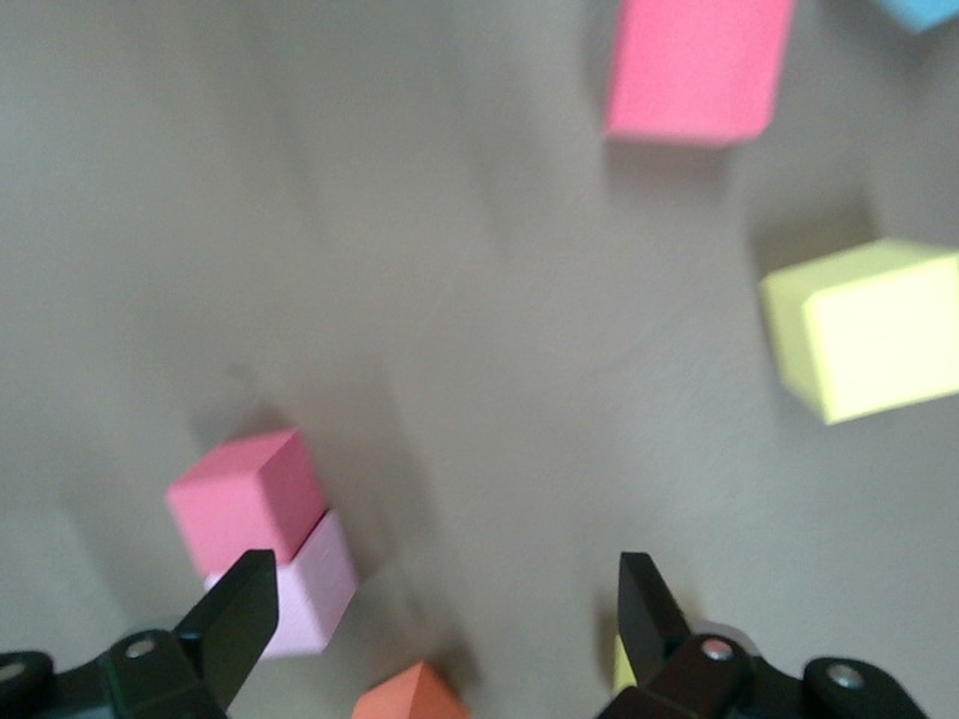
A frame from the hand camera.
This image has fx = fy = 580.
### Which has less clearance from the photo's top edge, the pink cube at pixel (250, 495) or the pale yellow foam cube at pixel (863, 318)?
the pale yellow foam cube

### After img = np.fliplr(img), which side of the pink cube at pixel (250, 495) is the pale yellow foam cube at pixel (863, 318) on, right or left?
left

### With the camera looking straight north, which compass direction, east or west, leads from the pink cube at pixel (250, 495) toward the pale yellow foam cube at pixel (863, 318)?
east

